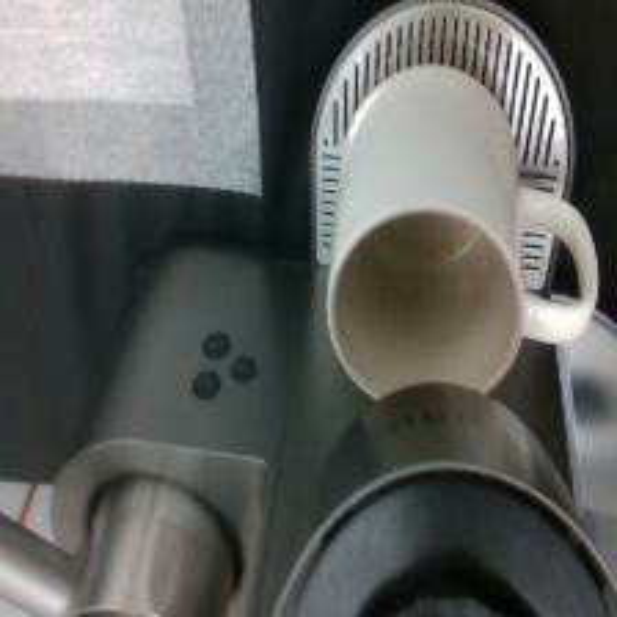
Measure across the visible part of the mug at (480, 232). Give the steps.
Physical size ~ 13.4 cm
Opposite edges: (337, 232), (588, 232)
Size in pixels = 588 - 337 = 251 px
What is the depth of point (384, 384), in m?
0.359
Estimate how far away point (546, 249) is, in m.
0.407
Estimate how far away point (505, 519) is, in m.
0.192
